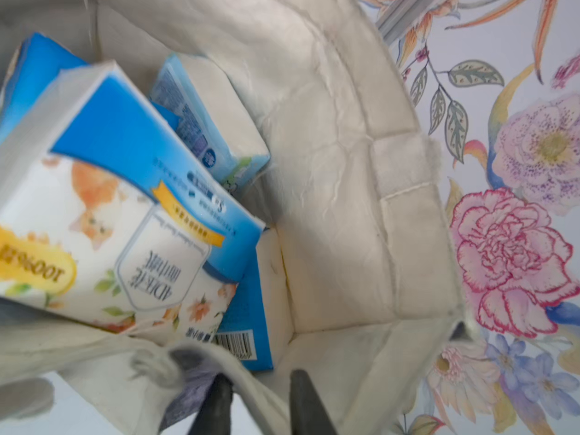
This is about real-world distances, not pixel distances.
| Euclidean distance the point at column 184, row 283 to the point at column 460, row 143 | 0.440 meters. |
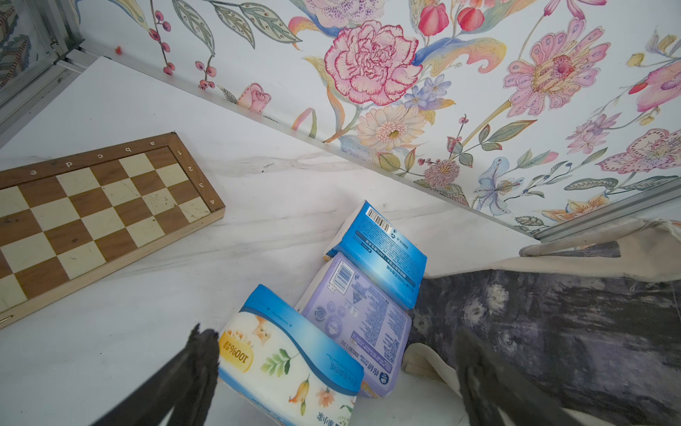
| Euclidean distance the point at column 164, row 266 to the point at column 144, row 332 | 0.063 meters. |
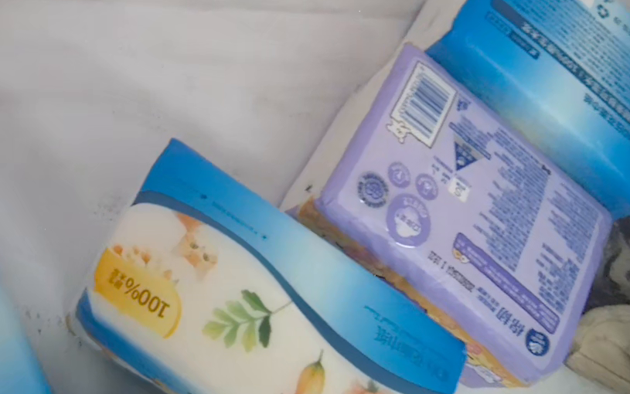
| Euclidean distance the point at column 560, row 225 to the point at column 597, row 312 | 0.075 meters. |
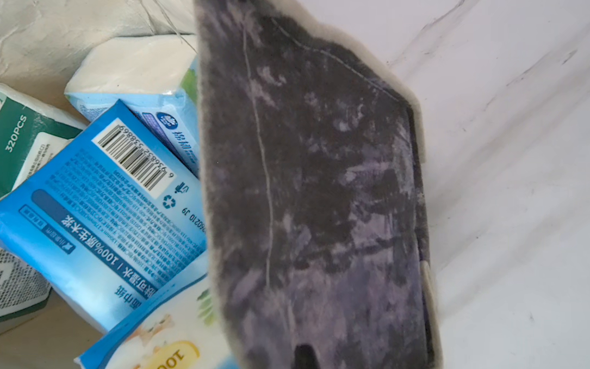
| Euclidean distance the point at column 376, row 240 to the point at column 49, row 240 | 0.160 meters. |
